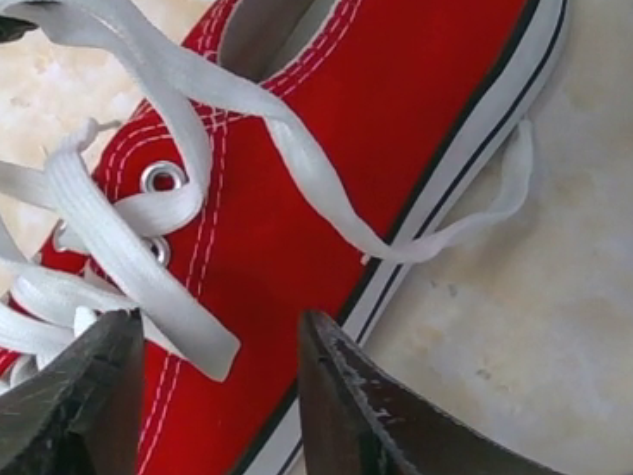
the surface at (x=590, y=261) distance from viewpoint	0.186 m
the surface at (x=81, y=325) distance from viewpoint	0.167 m
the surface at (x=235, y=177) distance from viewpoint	0.158 m
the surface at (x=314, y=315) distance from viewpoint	0.141 m
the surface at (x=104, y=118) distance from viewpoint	0.250 m
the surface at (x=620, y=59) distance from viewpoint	0.196 m
